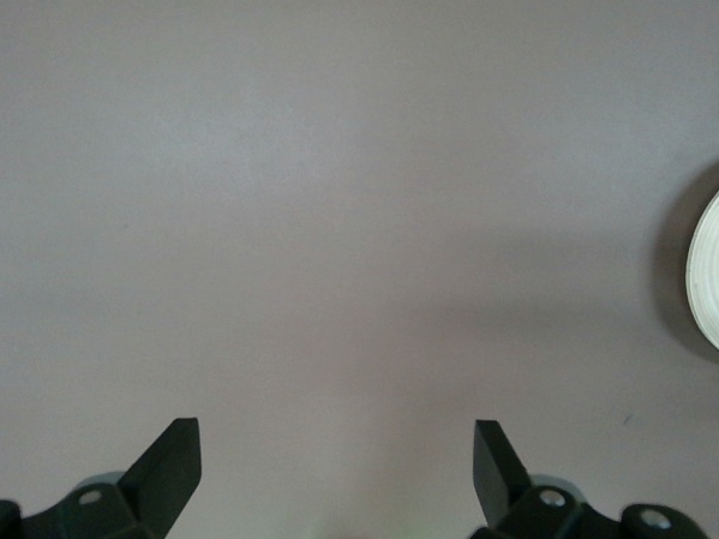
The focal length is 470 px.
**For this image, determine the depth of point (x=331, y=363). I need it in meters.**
0.663

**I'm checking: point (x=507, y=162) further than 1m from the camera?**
No

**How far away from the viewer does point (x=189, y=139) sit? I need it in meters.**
0.621

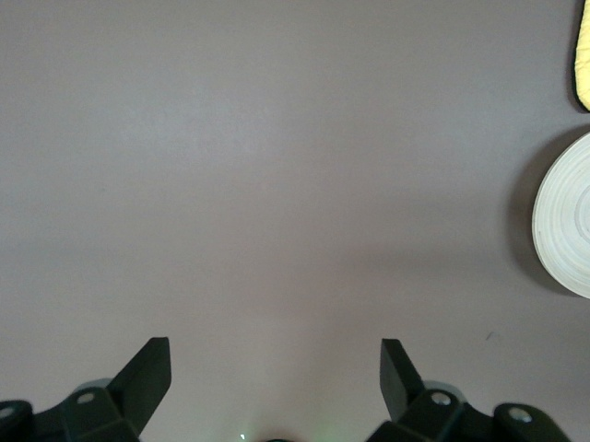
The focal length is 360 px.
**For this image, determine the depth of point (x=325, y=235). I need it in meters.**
0.638

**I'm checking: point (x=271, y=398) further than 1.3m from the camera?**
No

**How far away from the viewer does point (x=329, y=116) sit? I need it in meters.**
0.602

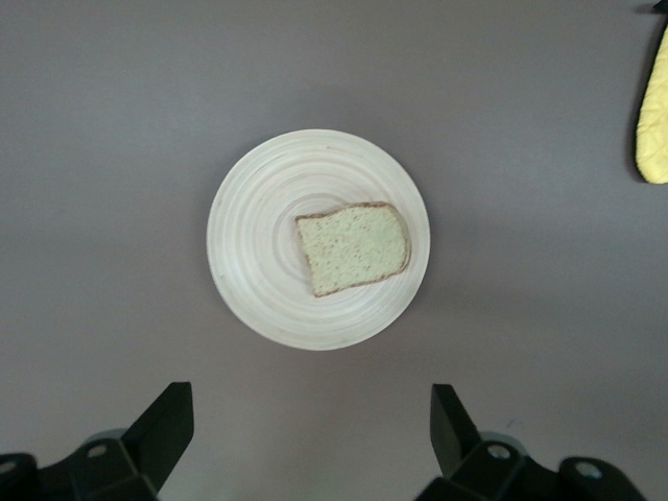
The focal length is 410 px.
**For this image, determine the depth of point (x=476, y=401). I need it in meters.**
0.642

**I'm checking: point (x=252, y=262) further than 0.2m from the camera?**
Yes

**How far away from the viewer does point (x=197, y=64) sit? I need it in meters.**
0.541

